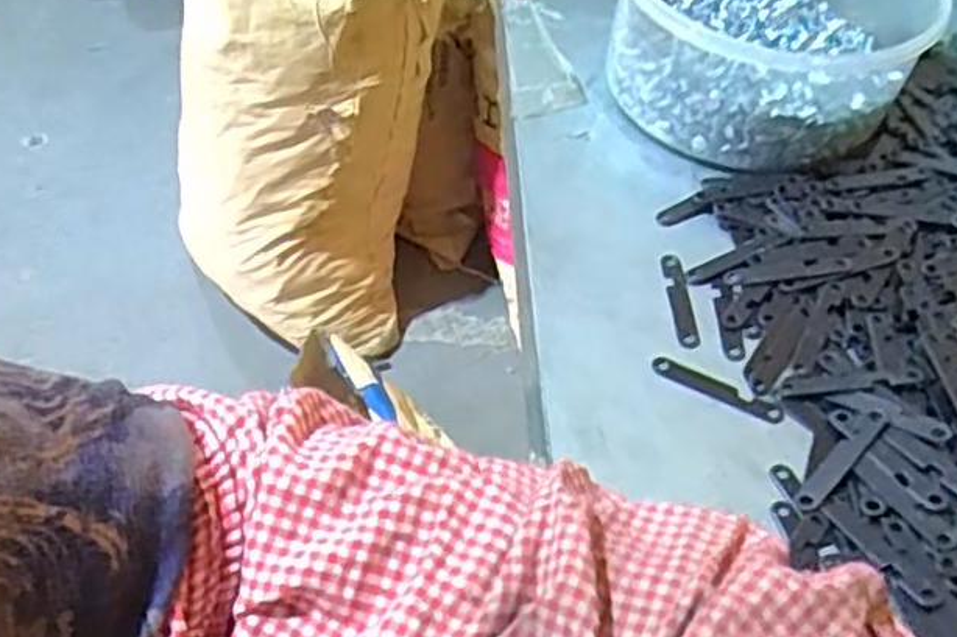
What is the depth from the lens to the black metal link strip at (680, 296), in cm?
41.4
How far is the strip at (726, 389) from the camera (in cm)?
38.2
